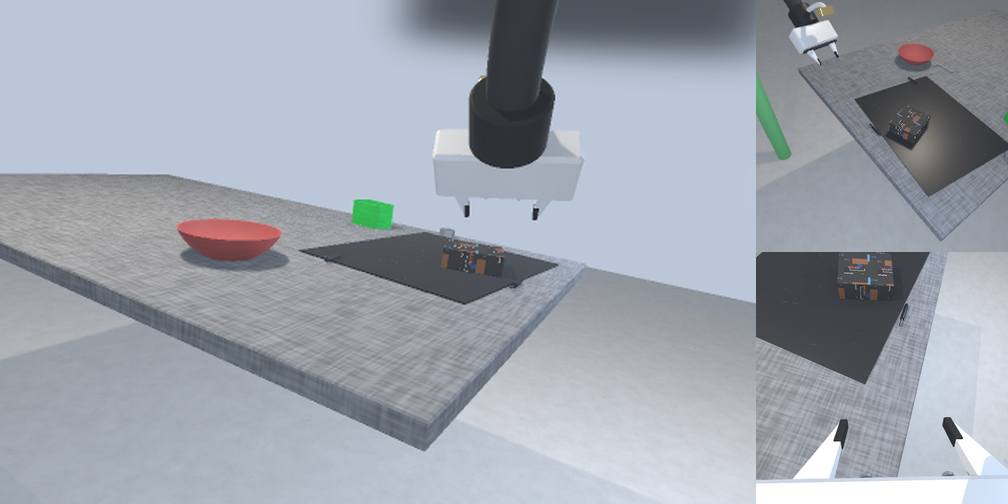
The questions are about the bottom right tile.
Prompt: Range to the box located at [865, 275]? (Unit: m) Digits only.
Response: 0.310

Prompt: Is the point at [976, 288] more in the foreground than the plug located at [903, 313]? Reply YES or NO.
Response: NO

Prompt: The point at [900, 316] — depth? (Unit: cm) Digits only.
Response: 33.5

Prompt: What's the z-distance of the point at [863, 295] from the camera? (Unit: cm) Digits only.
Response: 32.5

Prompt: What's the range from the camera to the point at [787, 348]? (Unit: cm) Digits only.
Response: 28.2

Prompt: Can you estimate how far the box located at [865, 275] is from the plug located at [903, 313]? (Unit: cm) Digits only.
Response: 10.1

